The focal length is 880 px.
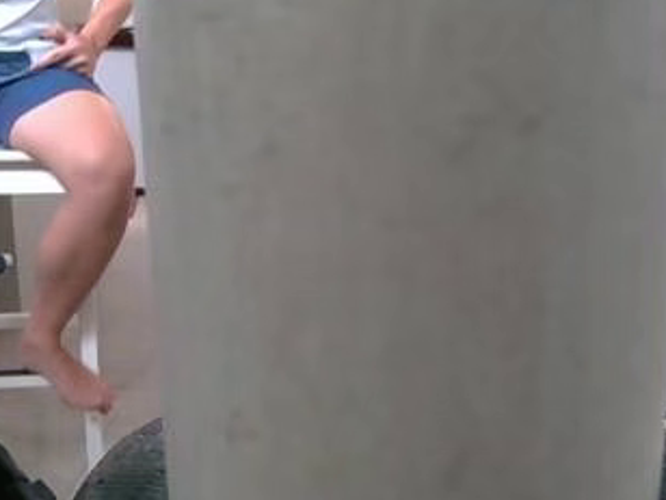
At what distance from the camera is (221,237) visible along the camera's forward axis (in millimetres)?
56

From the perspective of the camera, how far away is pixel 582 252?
0.055 metres

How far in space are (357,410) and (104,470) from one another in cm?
3.0

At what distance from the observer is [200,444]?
0.187 ft

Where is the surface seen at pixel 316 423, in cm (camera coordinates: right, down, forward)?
(-0.1, 1.1, 5.3)

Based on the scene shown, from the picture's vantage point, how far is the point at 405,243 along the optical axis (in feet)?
0.174

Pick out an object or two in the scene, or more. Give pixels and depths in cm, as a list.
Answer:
- grey-white leg [418,349]: 5.3 cm

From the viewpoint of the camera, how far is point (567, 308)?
0.178 ft

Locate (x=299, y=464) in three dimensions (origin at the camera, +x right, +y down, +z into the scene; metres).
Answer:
(-0.002, 0.014, 0.054)

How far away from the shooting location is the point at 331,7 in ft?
0.178

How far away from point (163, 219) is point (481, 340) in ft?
0.074

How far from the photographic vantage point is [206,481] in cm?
5.7

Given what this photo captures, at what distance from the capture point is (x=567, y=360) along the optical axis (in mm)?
54
